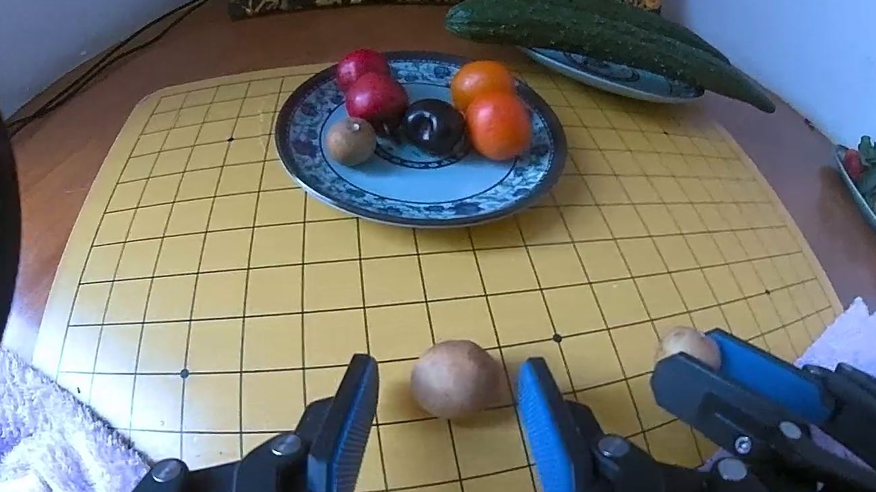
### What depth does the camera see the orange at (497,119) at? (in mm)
180 mm

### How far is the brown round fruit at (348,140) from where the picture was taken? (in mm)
171 mm

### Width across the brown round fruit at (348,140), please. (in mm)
23 mm

